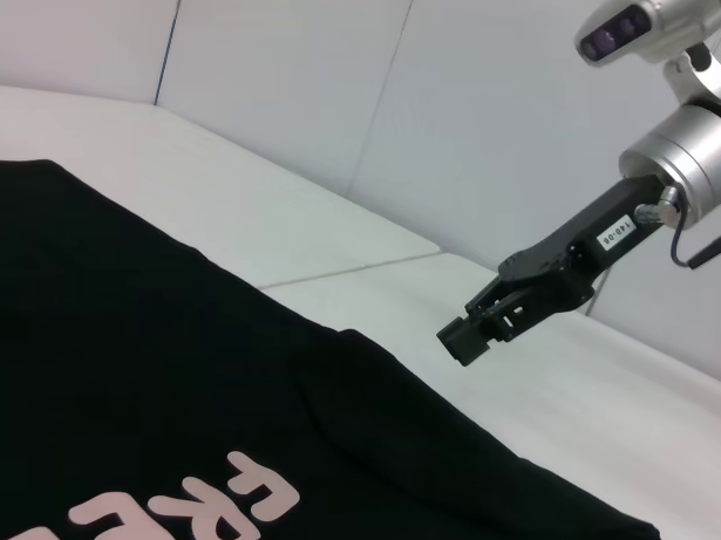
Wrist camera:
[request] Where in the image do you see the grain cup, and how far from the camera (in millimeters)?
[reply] I can't see the grain cup here.
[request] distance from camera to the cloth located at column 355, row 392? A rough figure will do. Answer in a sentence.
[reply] In this image, the depth of the cloth located at column 355, row 392 is roughly 475 millimeters.
